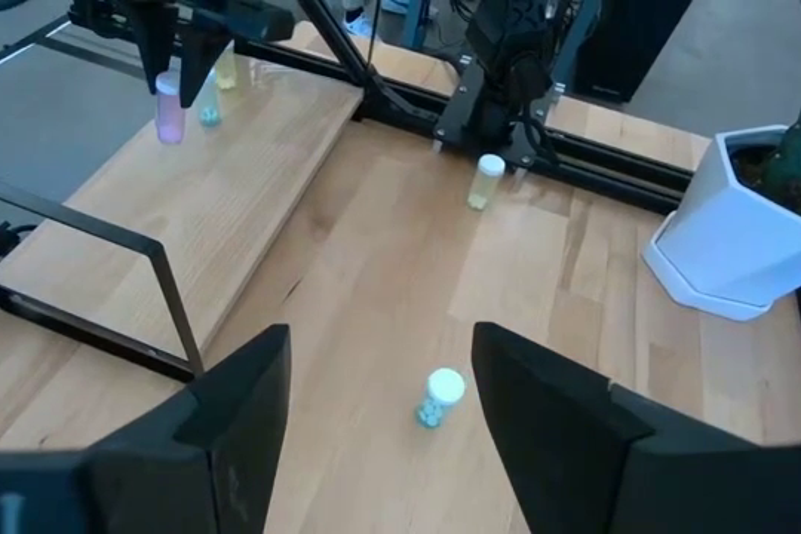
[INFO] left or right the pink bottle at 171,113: Left
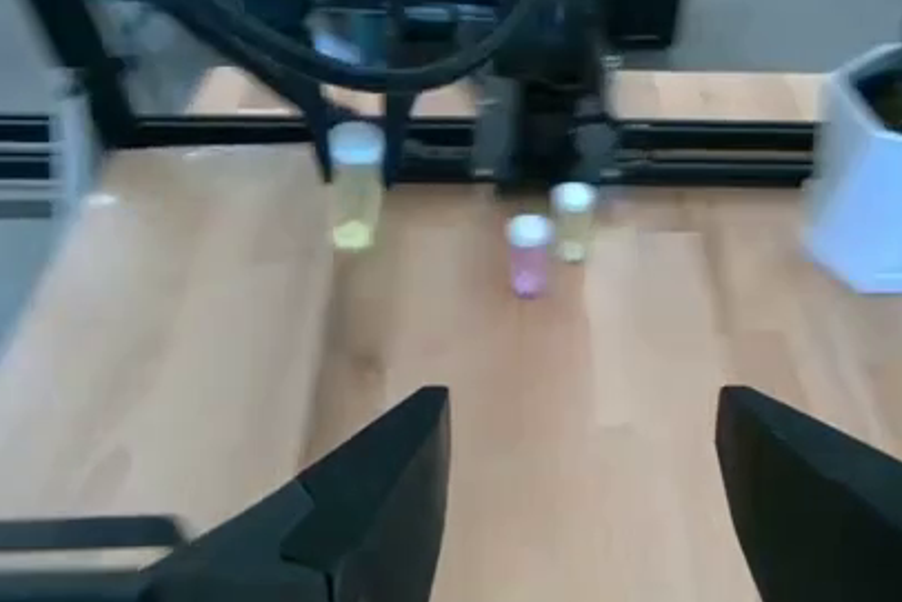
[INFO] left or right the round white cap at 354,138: Left
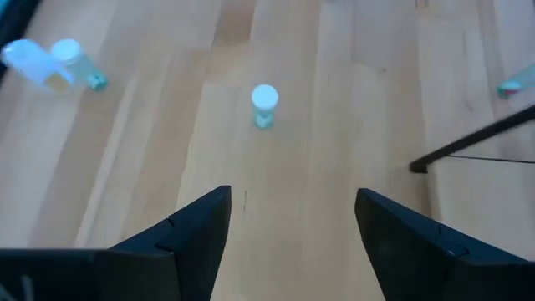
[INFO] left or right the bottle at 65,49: Left
